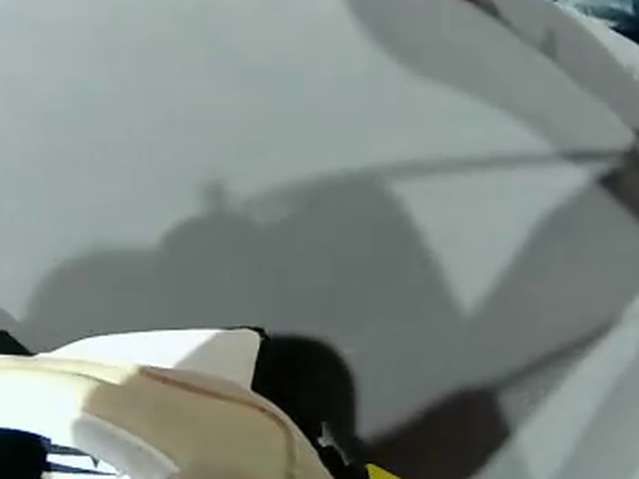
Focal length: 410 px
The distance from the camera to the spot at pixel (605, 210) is 0.27 meters.
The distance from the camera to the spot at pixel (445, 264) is 0.23 meters.
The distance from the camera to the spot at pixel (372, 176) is 0.23 meters.
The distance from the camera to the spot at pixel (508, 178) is 0.25 meters.
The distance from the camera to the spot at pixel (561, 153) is 0.27 meters.
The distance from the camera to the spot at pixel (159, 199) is 0.20 meters.
